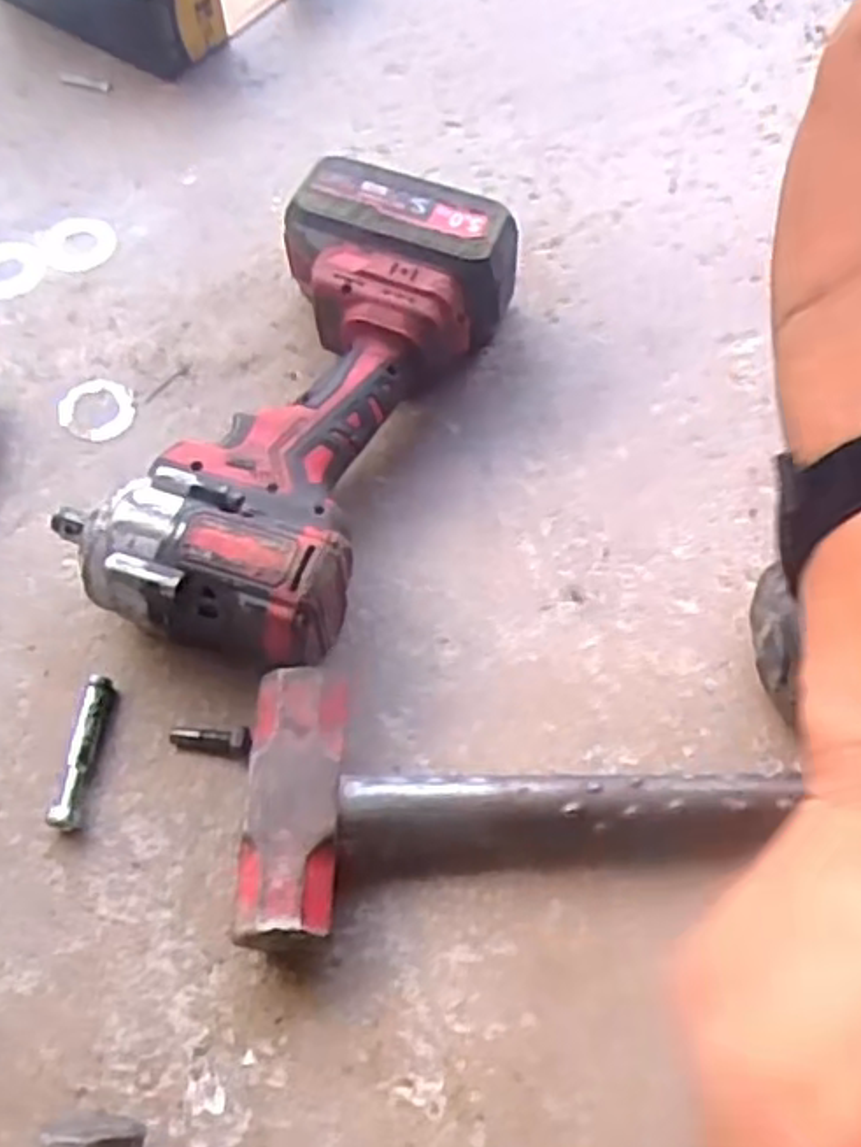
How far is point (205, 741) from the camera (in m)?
0.448
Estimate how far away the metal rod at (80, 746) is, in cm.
44.9
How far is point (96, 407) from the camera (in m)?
0.548
